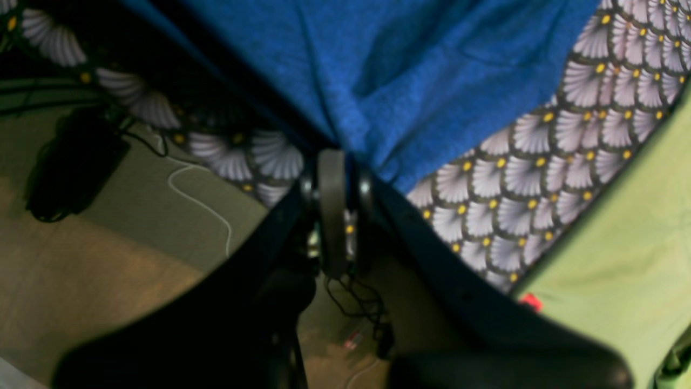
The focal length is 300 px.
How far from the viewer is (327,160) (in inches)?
3.96

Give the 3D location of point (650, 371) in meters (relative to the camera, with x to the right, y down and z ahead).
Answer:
(0.391, 0.227, 0.371)

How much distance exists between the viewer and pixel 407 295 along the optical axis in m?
0.072

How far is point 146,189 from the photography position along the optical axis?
80.6 cm

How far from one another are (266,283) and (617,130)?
0.267 meters

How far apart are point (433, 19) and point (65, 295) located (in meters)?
1.142

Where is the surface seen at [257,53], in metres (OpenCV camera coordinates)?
(-0.033, -0.053, 0.110)

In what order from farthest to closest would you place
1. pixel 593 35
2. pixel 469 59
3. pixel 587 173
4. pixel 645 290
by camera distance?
pixel 645 290 > pixel 587 173 > pixel 593 35 > pixel 469 59

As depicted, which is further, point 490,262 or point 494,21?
point 490,262

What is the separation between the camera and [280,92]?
114mm

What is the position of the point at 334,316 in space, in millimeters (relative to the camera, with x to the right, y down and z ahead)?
(-44, 458, 1113)

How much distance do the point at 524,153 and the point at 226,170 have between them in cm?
18.4

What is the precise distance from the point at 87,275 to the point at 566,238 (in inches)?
43.40

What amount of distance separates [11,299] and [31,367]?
0.792 feet

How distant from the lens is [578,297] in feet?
0.852

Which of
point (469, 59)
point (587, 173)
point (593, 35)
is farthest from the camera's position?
point (587, 173)

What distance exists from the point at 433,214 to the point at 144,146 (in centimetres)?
83.5

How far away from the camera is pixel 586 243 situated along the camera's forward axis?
23.4 centimetres

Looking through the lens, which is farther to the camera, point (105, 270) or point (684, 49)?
point (105, 270)

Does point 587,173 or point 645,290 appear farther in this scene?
point 645,290

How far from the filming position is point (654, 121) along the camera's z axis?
0.217 meters

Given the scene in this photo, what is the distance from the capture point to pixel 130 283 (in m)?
0.872

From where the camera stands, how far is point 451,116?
14.0 centimetres
